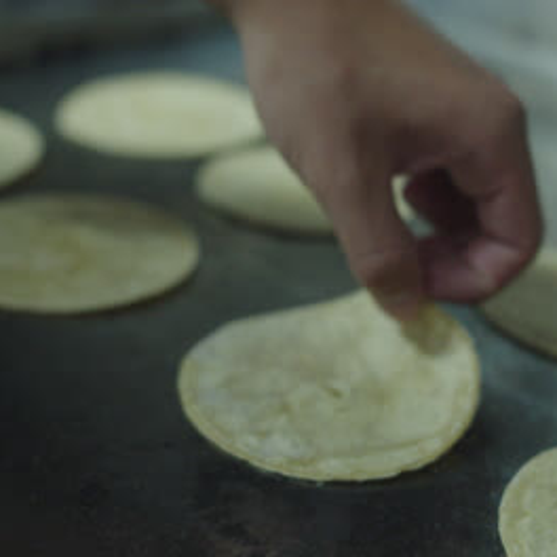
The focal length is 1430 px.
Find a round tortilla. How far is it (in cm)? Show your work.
Position in the image: (334, 389)
Opposite edges: (180, 391), (477, 387)
Span in pixels = √((477 - 180)² + (391 - 387)²) = 297 px
True span ≈ 13.5 cm
Distance from the camera = focal length × true span / span in pixels = 1430 × 13.5 / 297 = 65.0 cm
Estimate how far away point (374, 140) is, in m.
0.61
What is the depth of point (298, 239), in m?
0.79
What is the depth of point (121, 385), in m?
0.66
